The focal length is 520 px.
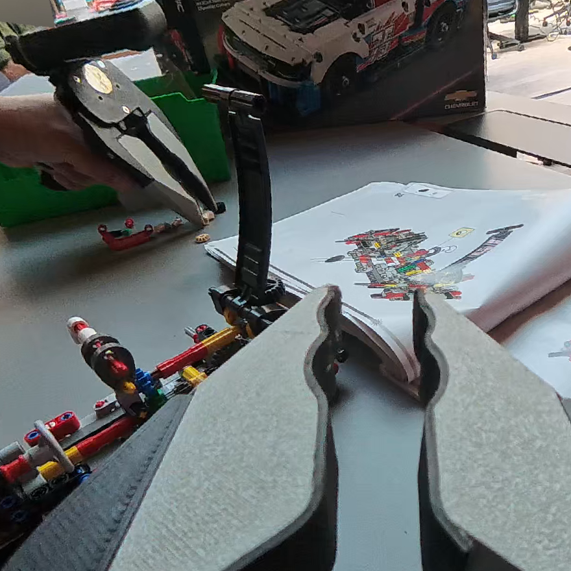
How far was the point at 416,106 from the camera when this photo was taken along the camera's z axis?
2.445 ft

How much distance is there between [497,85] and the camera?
12.354ft

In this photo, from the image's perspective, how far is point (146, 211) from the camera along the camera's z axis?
628 millimetres

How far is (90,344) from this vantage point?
24.3 cm

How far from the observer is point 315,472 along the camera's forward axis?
0.077 m

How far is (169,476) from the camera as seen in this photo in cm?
8.0

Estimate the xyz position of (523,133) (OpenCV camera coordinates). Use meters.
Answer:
(0.286, -0.178, 0.600)

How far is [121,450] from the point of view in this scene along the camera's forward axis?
8.6 centimetres

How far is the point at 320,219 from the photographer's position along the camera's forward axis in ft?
1.581

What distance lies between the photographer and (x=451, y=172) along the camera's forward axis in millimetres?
529
